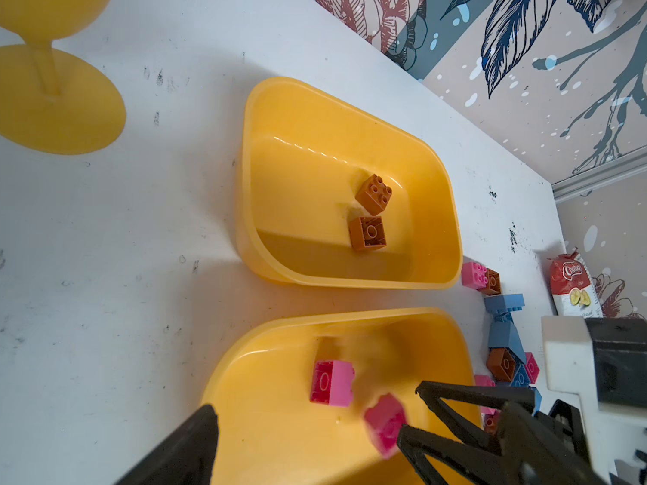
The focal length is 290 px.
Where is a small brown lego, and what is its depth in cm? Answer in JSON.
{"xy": [374, 194], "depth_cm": 32.9}
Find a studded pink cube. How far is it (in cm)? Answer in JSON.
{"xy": [475, 280], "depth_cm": 42.1}
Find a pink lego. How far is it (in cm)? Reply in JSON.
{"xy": [334, 373], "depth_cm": 23.2}
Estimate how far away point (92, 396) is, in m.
0.171
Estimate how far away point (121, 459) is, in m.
0.172
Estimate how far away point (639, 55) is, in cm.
49.2
